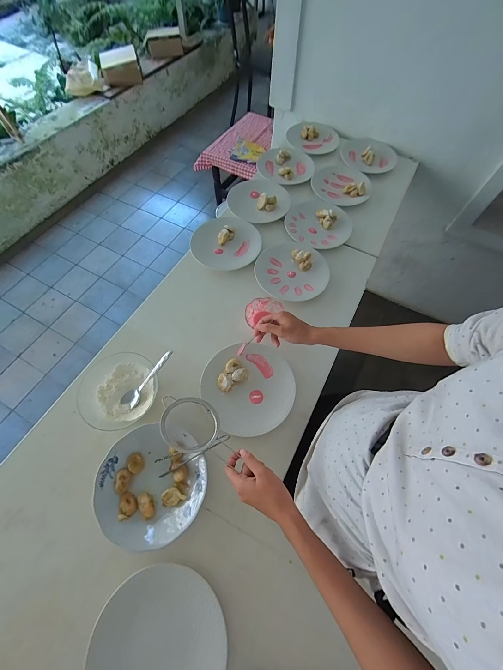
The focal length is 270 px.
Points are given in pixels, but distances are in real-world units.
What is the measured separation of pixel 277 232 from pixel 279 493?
0.675 metres

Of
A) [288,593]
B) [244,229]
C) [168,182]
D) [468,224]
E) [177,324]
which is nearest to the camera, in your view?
[288,593]

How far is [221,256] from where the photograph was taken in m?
0.766

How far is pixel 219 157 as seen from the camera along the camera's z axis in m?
1.526

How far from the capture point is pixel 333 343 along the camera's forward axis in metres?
0.490

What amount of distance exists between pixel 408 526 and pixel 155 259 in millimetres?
1789

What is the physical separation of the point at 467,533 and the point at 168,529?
444 millimetres

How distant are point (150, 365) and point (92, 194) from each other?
2.045 meters

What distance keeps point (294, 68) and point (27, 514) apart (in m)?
1.454

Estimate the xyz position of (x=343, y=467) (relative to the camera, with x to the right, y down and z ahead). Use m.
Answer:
(0.125, 0.179, 0.364)

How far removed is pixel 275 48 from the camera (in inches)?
36.32

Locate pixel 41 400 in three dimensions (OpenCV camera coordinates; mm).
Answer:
(-1024, 319, 1310)

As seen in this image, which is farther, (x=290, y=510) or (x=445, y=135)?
(x=445, y=135)

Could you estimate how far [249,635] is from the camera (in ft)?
1.368

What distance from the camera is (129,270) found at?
167.1 cm

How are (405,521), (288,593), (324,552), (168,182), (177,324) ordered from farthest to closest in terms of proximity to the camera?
1. (168,182)
2. (177,324)
3. (288,593)
4. (324,552)
5. (405,521)

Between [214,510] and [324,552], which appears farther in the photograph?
[214,510]

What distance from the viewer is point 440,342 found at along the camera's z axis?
39.1 cm

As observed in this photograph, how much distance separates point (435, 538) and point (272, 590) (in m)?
0.381

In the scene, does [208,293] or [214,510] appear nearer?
[214,510]

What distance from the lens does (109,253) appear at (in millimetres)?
1723

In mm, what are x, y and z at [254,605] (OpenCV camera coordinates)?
(5, 430, 432)

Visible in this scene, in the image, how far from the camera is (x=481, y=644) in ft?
0.502
